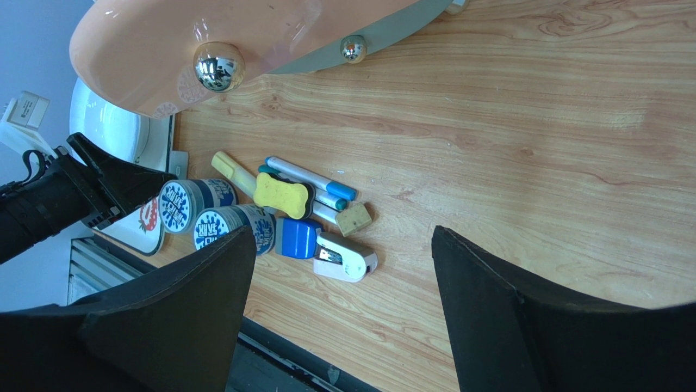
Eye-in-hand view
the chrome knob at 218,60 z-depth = 153 mm
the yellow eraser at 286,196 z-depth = 372 mm
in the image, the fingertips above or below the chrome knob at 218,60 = below
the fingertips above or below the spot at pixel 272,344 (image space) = above
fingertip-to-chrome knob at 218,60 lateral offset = left by 54 mm
